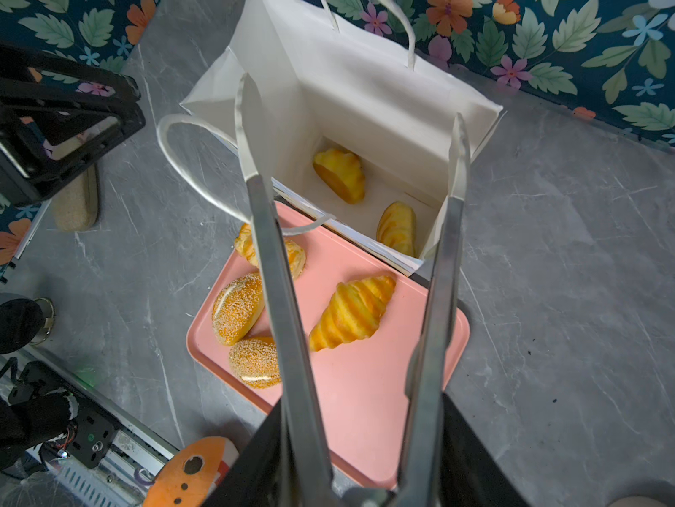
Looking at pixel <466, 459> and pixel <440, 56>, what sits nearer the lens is pixel <466, 459>.
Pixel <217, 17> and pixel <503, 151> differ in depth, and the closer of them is pixel <503, 151>.
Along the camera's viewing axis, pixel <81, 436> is 49.7cm out.
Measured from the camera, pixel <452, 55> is 46.0cm away.
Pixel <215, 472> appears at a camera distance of 39.0cm.
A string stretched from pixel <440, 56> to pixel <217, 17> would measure 43.3cm.
